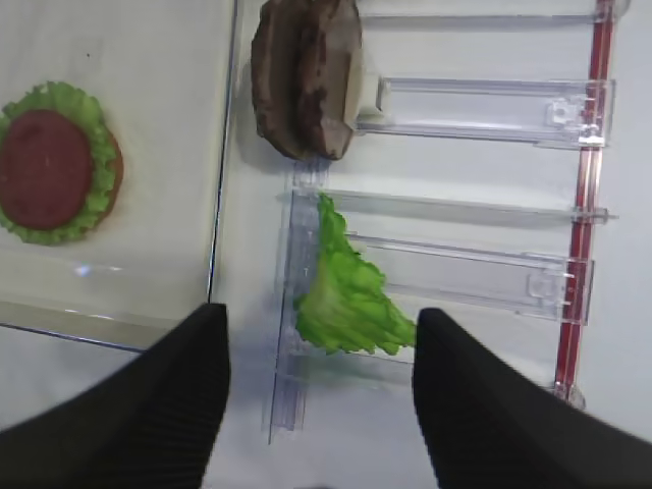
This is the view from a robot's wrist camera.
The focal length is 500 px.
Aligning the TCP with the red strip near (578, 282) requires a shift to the right.
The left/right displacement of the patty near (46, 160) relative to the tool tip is 0.191 meters left.
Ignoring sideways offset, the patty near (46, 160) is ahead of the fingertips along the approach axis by 0.232 meters.
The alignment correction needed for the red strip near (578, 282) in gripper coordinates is 0.148 meters right and 0.070 meters down.
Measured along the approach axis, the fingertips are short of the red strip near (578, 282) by 0.157 meters.
